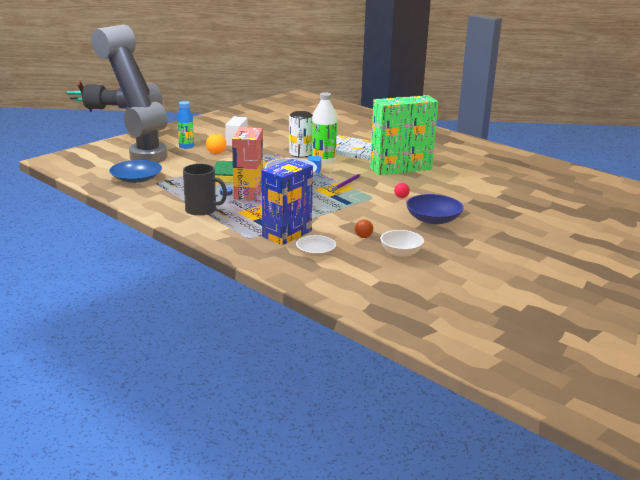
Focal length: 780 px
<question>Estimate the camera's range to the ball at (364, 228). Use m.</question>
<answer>About 1.75 m</answer>
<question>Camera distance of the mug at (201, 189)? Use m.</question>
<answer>About 1.84 m</answer>
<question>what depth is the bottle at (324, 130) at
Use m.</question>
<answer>About 2.16 m</answer>
